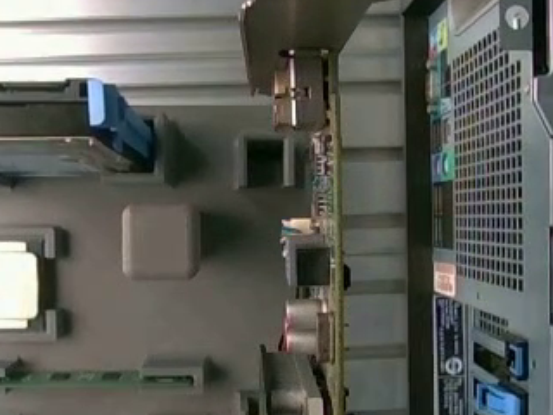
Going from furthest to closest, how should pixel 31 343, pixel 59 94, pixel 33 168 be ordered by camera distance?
pixel 31 343
pixel 33 168
pixel 59 94

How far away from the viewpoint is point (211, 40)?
41.0cm

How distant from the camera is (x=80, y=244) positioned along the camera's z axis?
0.397 metres

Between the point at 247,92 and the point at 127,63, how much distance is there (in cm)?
7.4

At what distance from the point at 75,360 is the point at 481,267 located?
236 millimetres

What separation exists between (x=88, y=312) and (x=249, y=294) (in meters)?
0.095

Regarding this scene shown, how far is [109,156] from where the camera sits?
29.9cm

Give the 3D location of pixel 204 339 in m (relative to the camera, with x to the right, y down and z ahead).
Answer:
(-0.043, 0.079, 0.400)

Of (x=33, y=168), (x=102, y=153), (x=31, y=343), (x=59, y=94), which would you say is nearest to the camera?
(x=59, y=94)

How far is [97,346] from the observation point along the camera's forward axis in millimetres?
396

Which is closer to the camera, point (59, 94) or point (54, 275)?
point (59, 94)

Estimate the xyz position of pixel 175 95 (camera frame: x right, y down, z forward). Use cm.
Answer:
(-6.0, -6.6, 40.9)

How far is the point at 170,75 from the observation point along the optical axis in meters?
0.409

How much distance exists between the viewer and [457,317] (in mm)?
396

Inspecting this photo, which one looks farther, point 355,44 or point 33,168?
point 355,44

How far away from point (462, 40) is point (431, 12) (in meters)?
0.056

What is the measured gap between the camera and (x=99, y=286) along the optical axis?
1.302 feet

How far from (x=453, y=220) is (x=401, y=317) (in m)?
0.081

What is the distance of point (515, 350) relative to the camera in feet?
0.882

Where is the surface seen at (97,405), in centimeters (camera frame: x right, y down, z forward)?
(-10.6, 11.7, 39.5)

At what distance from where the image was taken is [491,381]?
13.97 inches

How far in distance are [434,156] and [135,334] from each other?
0.202 metres

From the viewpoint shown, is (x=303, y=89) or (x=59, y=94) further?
(x=59, y=94)
